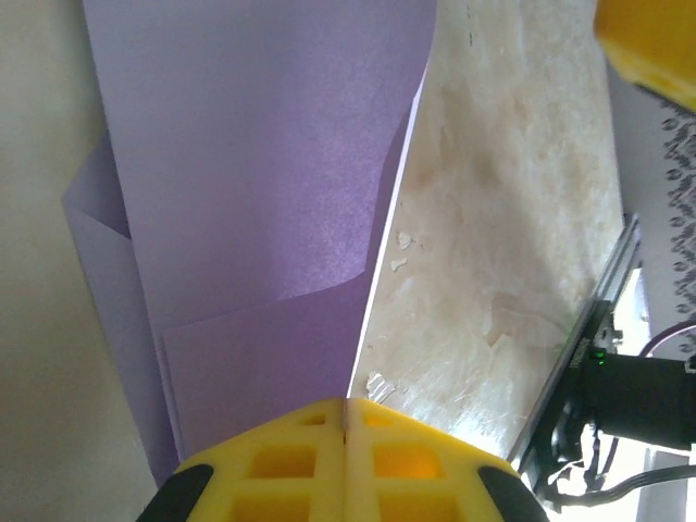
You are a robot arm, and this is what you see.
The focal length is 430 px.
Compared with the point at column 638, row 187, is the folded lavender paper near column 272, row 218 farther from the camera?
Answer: No
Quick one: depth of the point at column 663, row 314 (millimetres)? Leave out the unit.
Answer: 565
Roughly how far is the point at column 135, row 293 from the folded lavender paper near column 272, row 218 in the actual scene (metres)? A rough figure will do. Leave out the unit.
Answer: 0.04
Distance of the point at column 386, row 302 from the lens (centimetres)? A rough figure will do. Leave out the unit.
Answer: 16
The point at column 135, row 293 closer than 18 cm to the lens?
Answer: Yes
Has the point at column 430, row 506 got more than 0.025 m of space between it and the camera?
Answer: Yes
